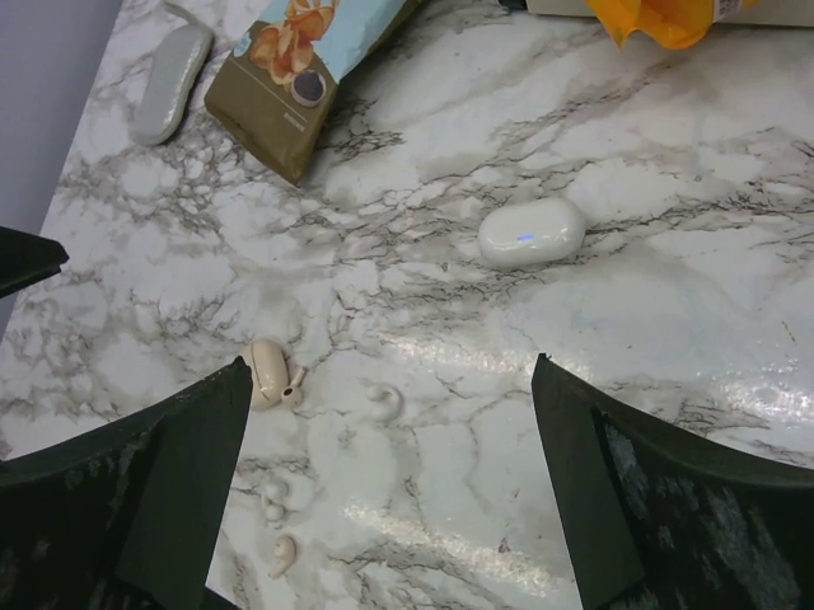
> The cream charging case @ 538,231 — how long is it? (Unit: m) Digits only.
0.066
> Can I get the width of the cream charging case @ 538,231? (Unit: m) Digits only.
0.038
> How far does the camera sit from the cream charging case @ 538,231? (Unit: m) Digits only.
0.304
